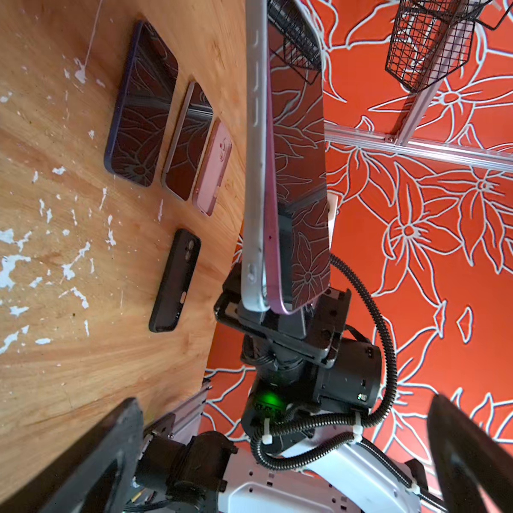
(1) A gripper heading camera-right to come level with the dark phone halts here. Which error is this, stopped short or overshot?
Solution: overshot
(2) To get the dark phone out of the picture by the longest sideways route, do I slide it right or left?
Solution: right
